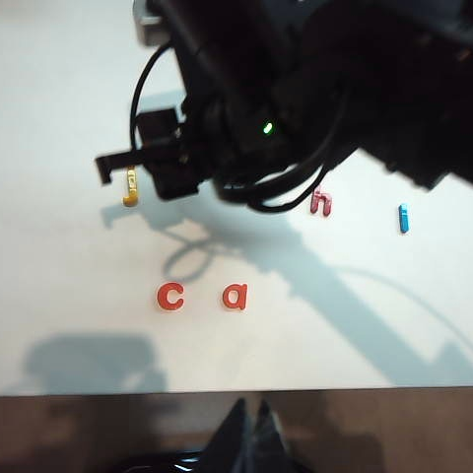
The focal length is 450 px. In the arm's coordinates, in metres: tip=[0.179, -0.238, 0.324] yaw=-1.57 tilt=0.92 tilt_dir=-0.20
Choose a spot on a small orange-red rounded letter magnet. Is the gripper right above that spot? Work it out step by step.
Small orange-red rounded letter magnet: pixel (167, 288)
Spot straight below the gripper: (171, 416)
Gap right in the picture ≈ -0.028 m
Gap up in the picture ≈ 0.105 m
Picture right, in the arm's axes = (cos(yaw), sin(yaw)) = (cos(-1.57), sin(-1.57)) = (0.001, -1.000)
Picture up, in the arm's axes = (-sin(yaw), cos(yaw)) = (1.000, 0.001)
Move = gap right × picture right + gap up × picture up = -0.028 × (0.001, -1.000) + 0.105 × (1.000, 0.001) = (0.105, 0.028) m
Goal = tip + move = (0.179, -0.238) + (0.105, 0.028) = (0.284, -0.210) m
Length of the move = √(0.105² + 0.028²) = 0.109 m
Lined up (within 0.02 m)? 0.109 ≥ 0.02, so no
